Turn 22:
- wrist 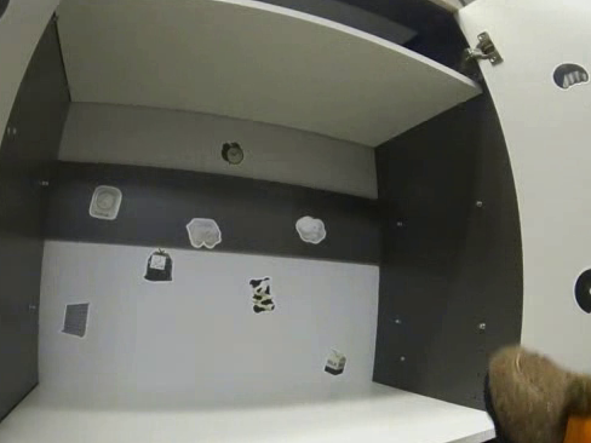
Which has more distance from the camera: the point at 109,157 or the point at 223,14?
The point at 109,157, it's more distant.
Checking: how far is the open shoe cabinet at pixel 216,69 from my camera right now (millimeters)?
It's roughly 439 millimetres from the lens.
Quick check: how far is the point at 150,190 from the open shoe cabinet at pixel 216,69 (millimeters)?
It's about 196 millimetres.
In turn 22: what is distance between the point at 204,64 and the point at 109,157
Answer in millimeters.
185 millimetres
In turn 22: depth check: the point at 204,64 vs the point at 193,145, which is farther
That would be the point at 193,145.
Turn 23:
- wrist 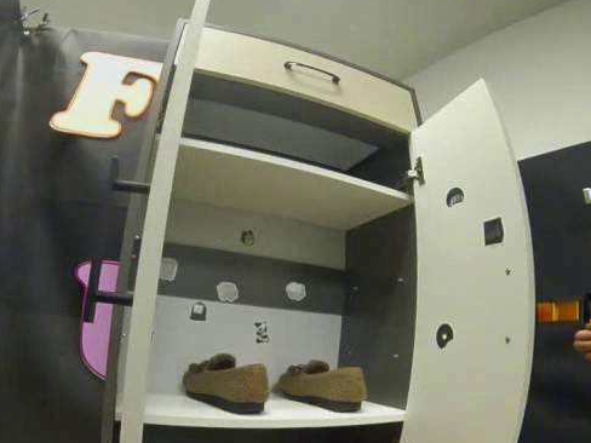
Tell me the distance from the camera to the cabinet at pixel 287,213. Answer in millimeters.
I'd say 863 millimetres.
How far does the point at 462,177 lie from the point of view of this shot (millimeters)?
Around 622 millimetres.
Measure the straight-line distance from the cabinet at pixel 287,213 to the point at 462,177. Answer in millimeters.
Close to 395 millimetres.
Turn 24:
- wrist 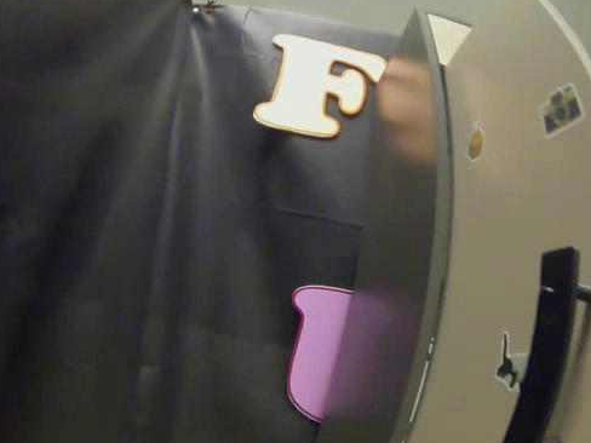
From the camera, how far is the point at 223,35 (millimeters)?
Close to 833 millimetres.
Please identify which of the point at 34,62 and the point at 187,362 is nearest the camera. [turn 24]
The point at 34,62 is in front.
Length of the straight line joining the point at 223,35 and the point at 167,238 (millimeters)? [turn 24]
581 millimetres or so.
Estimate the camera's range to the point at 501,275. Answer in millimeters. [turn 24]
Roughly 297 millimetres from the viewpoint.
